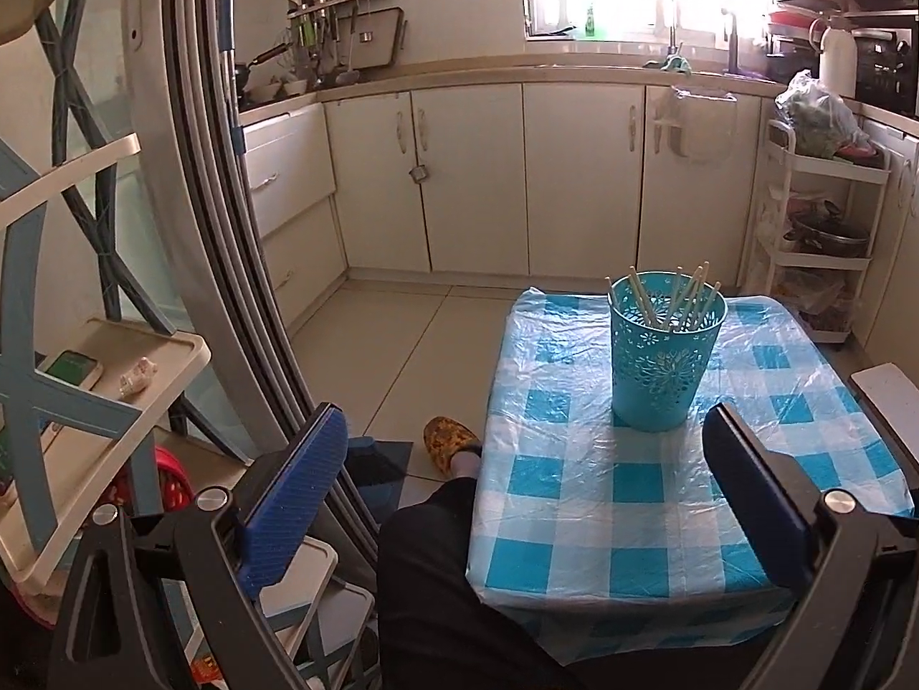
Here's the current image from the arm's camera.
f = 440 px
Question: Check the length of the turquoise perforated holder. In inches, please.
Answer: 7.6 inches

Question: What's the depth to the blue-and-white checked cover in inches?
Answer: 16.1 inches

Question: Hey, which is nearer the camera, the white rolling cart or the turquoise perforated holder?
Answer: the turquoise perforated holder

